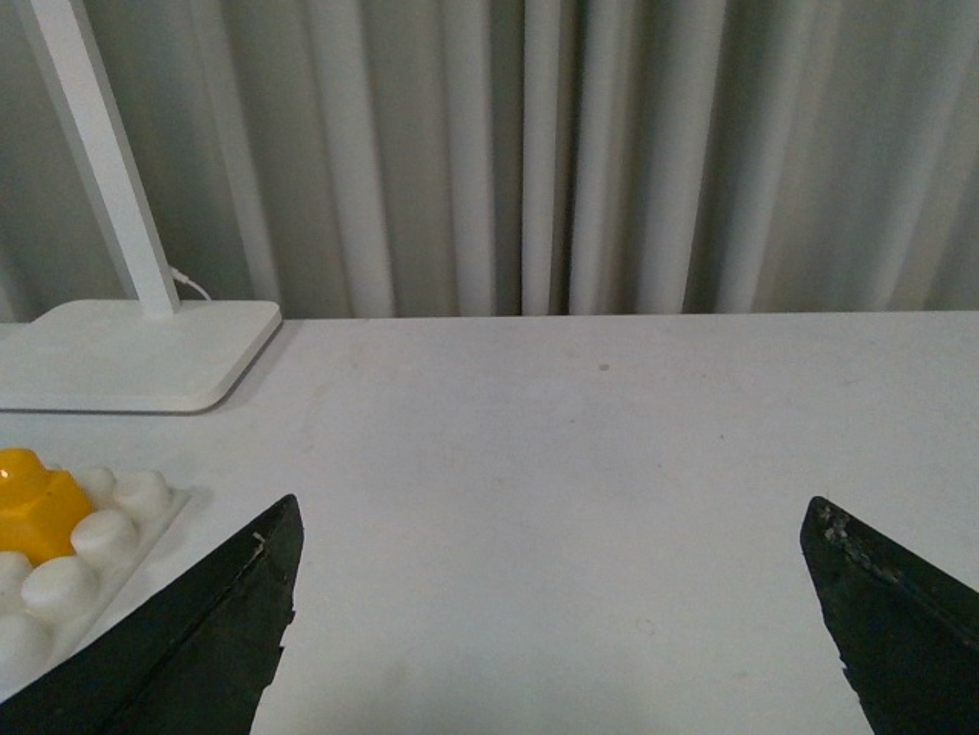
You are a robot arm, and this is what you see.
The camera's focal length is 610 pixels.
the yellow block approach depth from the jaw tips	14.9 centimeters.
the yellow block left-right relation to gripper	Left.
